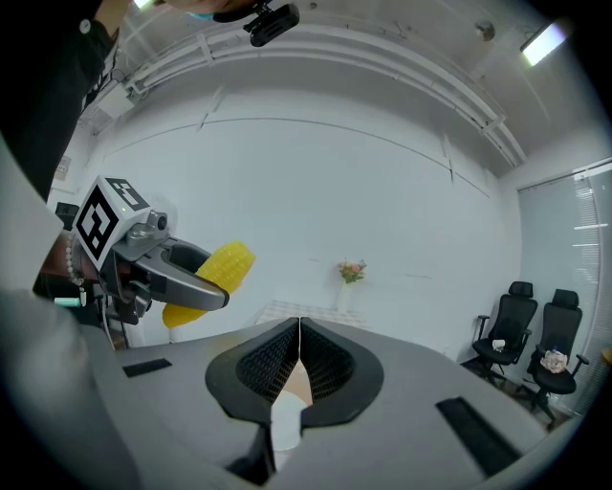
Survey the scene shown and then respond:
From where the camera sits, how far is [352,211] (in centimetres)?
91.3

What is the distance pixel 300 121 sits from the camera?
92.7cm

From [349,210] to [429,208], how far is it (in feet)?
2.269

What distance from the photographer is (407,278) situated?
0.900 metres

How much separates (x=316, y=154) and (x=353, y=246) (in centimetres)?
68.6

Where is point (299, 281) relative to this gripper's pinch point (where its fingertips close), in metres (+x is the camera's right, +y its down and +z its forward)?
(-0.031, 0.192, 0.794)

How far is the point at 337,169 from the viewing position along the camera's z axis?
0.918m

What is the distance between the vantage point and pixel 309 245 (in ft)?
2.970

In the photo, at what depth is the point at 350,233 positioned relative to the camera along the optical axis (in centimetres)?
91.0

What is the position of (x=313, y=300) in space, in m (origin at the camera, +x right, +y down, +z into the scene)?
(0.048, 0.367, 0.898)

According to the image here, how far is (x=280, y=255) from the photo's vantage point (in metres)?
0.902

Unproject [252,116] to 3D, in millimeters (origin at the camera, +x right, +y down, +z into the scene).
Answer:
(-437, -1054, 926)

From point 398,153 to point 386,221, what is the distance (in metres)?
0.598

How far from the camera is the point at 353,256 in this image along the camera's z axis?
90.7cm

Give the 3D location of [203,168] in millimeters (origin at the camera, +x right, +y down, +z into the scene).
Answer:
(-791, -575, 903)

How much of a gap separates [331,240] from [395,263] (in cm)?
48.7

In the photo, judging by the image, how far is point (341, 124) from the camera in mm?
933

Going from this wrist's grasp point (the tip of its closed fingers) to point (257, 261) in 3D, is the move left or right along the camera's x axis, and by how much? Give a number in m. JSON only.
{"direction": "left", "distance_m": 0.303}

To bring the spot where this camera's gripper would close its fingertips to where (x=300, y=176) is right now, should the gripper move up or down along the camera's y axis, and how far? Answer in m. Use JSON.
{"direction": "up", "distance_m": 0.500}

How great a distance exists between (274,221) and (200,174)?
724mm

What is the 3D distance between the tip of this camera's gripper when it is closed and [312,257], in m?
0.800

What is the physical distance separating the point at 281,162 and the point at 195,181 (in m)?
0.684
